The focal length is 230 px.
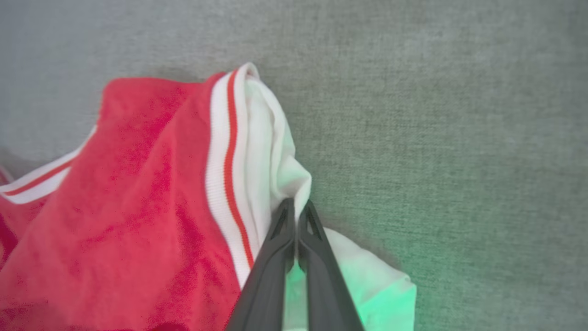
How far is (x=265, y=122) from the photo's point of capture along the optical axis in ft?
0.337

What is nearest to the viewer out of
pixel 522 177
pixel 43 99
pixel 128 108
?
pixel 522 177

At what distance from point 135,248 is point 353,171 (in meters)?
0.118

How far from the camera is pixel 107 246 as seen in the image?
122 millimetres

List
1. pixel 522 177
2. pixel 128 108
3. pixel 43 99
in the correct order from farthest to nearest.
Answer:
1. pixel 43 99
2. pixel 128 108
3. pixel 522 177

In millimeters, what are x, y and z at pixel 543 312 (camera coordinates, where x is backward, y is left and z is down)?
(-95, -112, 66)

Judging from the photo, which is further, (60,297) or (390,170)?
(60,297)

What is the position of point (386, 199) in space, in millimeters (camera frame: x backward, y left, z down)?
(-106, -43, 16)

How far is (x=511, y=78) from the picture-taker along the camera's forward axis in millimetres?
96

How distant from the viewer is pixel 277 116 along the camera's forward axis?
0.105m

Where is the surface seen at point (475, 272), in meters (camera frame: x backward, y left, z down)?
(-0.099, -0.081, 0.048)

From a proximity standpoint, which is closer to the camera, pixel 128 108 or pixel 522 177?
pixel 522 177

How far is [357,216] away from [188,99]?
9.9cm

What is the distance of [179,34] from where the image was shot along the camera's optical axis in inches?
5.12

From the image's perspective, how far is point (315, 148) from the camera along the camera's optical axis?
0.112m

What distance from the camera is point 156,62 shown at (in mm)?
132

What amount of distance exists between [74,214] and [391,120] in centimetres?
17.8

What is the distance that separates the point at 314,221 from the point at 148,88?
0.108 metres

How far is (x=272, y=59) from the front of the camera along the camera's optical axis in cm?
11.8

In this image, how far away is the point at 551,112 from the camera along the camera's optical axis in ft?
0.304

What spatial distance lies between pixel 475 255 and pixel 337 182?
2.69 inches

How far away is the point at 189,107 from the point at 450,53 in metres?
0.123

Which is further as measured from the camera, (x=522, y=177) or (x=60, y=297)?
(x=60, y=297)
